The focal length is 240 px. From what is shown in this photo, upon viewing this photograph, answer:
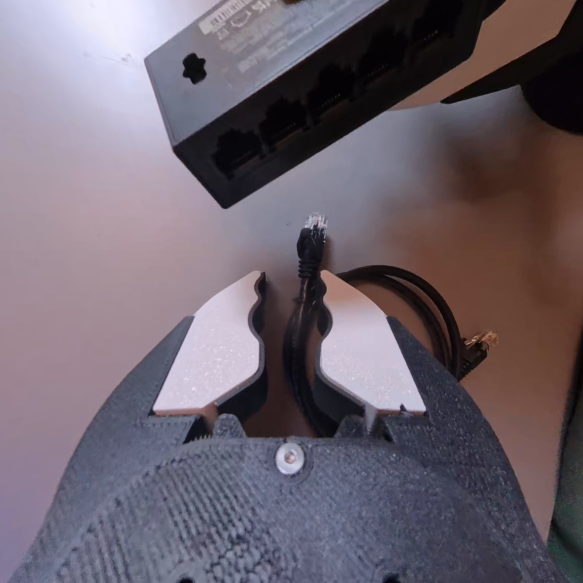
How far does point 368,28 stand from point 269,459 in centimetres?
9.5

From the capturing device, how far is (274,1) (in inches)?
2.57

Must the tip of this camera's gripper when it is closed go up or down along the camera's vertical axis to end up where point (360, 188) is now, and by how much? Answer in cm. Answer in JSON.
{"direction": "up", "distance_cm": 6.0}

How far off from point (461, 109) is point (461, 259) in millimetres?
112

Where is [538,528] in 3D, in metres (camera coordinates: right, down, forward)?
(0.188, 0.180, 0.186)

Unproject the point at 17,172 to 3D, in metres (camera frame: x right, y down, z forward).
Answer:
(-0.137, -0.060, 0.122)

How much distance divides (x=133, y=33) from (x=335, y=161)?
132mm

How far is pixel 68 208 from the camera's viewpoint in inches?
4.98

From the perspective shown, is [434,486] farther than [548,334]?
No

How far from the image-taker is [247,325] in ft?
0.29

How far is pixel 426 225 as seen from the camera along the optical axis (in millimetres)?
173

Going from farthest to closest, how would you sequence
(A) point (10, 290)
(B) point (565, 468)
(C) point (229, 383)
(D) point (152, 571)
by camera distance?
1. (B) point (565, 468)
2. (A) point (10, 290)
3. (C) point (229, 383)
4. (D) point (152, 571)

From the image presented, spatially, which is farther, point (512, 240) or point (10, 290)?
point (512, 240)

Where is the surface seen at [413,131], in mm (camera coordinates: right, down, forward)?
(86, -113, 172)

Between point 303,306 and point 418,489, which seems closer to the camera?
point 418,489

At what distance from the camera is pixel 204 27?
0.237 ft

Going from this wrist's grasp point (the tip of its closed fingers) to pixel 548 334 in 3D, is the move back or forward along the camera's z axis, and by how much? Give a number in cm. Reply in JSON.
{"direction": "forward", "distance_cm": 4.9}

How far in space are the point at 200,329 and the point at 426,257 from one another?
0.516ft

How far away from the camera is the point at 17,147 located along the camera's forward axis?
12.2 cm

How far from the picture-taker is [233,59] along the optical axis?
6.3cm

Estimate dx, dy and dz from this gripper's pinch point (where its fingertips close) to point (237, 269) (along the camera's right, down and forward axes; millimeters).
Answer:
(-31, -4, 0)

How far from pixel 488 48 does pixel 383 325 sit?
10.3 centimetres

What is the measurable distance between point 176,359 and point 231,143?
0.06 metres

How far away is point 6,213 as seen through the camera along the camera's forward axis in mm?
121

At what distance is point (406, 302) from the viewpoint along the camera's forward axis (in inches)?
6.60

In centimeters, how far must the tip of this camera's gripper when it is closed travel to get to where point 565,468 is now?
25.6

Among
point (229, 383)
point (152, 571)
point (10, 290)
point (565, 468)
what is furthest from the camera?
point (565, 468)
